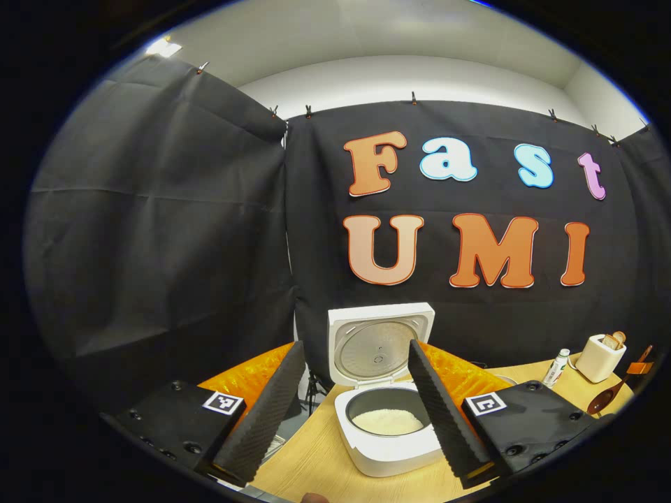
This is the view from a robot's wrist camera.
Need depth of the spot at pixel (469,232) from the camera. approx. 67.5 centimeters
Is the spot at pixel (531,286) nearer than 40 centimeters to the camera or not? Return a boolean. false
The spot at pixel (344,242) vs the spot at pixel (472,281): is the first one farther from the camera? Return a boolean. true
Can you tell me which is farther away, the spot at pixel (498,223) or the spot at pixel (323,272)? the spot at pixel (323,272)
How far off is the spot at pixel (237,205) from whoever took this picture? approx. 72.9 centimeters
